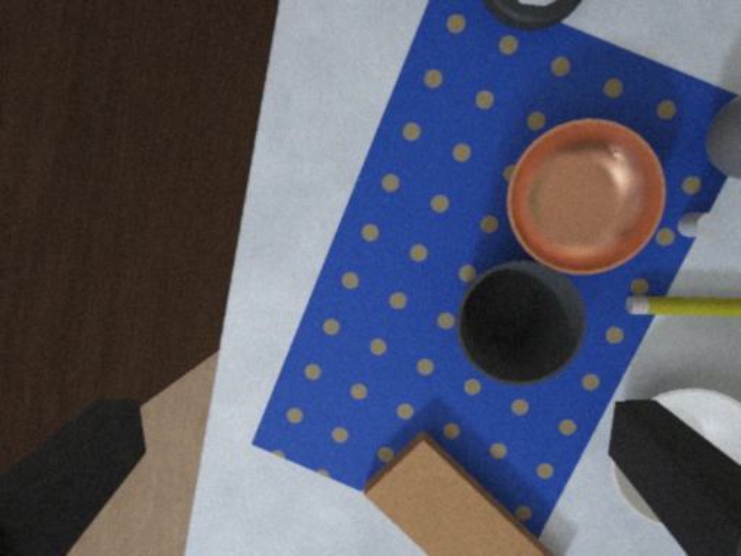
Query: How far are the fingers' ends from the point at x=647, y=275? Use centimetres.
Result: about 38.1 centimeters
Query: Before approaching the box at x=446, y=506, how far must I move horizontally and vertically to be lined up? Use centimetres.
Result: 6.4 centimeters to the right; 24.5 centimeters down
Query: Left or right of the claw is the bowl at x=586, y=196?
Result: right
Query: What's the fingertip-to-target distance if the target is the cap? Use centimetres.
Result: about 37.7 centimeters
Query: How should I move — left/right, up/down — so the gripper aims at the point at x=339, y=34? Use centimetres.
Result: 3.1 centimeters to the left; 15.4 centimeters up
